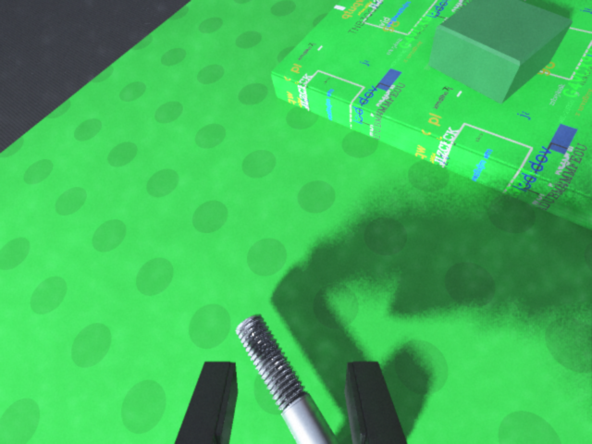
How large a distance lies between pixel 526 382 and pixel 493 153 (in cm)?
9.0

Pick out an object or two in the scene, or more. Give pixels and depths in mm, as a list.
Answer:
- block (497,45): 145 mm
- bolt (284,384): 117 mm
- book (443,115): 161 mm

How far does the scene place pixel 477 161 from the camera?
0.152 metres

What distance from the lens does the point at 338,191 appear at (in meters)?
0.171

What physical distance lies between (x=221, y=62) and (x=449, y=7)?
14.4cm

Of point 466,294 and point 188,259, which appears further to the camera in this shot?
point 188,259

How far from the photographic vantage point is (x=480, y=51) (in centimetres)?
14.8

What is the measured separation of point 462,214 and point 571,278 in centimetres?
4.7

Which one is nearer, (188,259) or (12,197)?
(188,259)

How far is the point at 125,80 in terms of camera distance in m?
0.242

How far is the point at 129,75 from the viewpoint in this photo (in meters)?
0.244

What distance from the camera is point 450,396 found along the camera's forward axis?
124 millimetres

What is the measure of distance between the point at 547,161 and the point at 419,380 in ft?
0.337

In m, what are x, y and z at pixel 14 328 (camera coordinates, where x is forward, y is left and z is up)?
(0.164, 0.135, -0.051)

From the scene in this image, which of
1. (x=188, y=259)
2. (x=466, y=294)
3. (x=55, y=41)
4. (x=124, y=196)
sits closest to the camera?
(x=466, y=294)

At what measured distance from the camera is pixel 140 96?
9.09 inches

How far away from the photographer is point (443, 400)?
0.123 meters

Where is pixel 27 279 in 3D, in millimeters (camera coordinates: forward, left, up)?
(176, 138, -30)
